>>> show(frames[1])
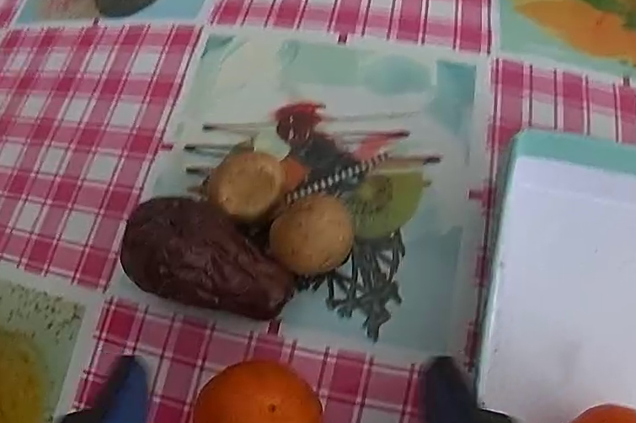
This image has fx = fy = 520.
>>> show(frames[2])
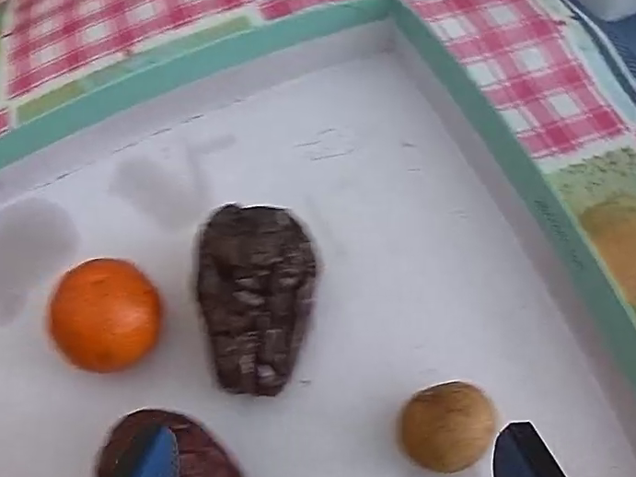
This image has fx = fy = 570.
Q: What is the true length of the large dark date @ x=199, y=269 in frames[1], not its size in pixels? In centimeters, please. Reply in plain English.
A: 5.4cm, roughly.
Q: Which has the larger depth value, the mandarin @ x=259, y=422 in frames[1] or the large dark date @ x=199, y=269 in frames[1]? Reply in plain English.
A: The large dark date is farther.
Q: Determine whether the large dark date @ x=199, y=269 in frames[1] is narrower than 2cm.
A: No
